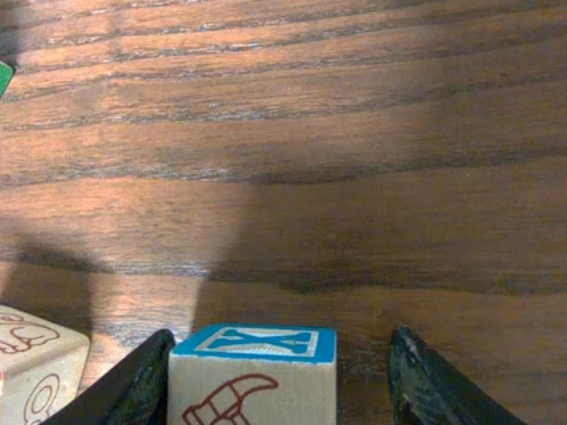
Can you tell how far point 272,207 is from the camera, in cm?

Approximately 10.7 cm

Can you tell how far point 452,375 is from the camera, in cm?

Approximately 7.2 cm

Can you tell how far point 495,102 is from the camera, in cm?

Approximately 10.2 cm

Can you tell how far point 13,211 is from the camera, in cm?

Approximately 11.6 cm

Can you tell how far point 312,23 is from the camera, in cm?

Approximately 10.9 cm

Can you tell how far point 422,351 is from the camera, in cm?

Approximately 8.1 cm

